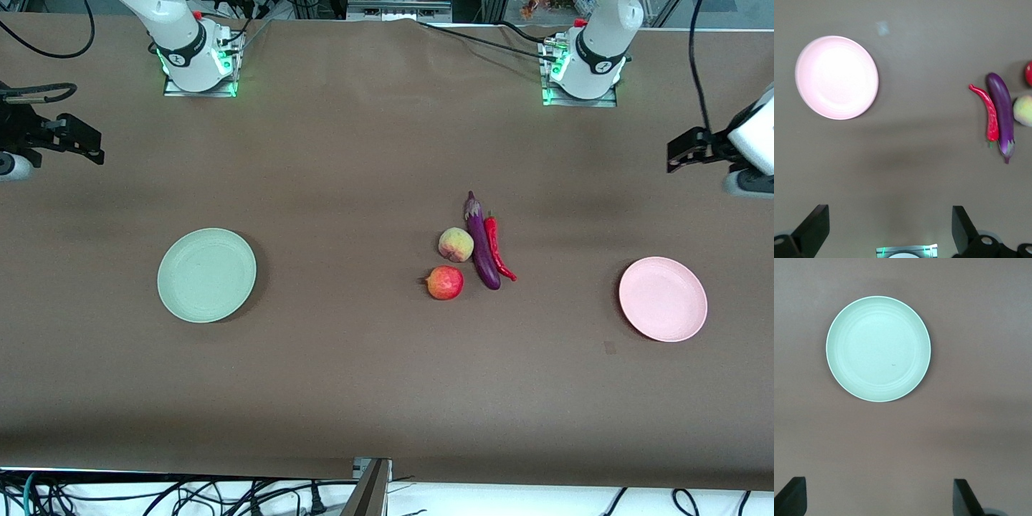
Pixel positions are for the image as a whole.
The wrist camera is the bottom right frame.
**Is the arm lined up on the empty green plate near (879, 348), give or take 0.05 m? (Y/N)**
N

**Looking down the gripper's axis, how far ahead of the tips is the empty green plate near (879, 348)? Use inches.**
around 16.1 in

